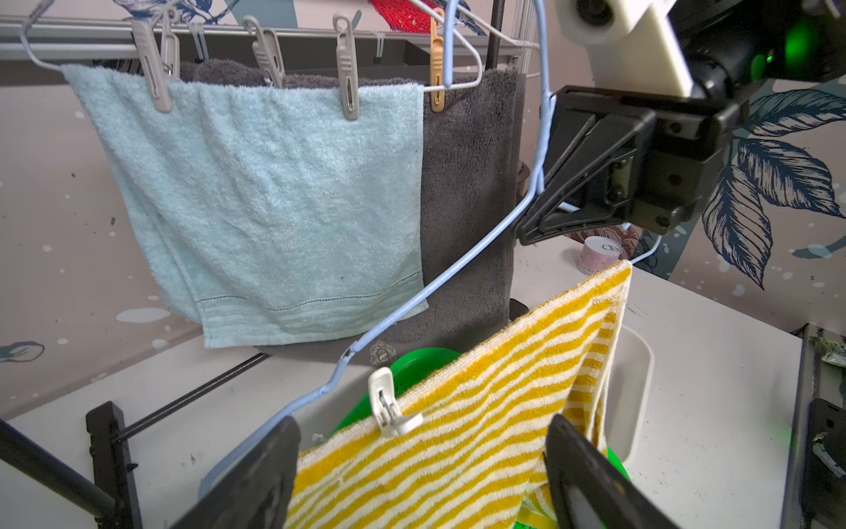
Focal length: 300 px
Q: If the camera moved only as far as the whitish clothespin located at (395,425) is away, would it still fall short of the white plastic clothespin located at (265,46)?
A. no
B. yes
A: B
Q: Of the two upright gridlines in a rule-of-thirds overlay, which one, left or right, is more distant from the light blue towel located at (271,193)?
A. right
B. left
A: A
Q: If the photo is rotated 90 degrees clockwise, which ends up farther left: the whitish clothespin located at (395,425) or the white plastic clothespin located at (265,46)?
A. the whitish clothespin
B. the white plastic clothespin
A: A
